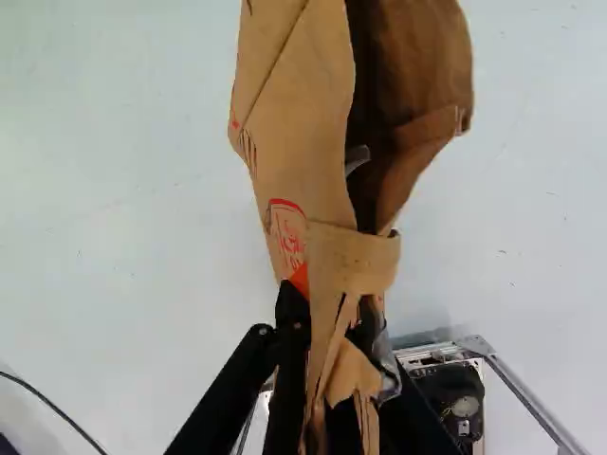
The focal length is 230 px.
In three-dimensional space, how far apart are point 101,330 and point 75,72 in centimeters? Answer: approx. 63.0 centimetres
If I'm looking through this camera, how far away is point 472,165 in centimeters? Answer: approx. 46.6 centimetres
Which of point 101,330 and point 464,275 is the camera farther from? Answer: point 101,330
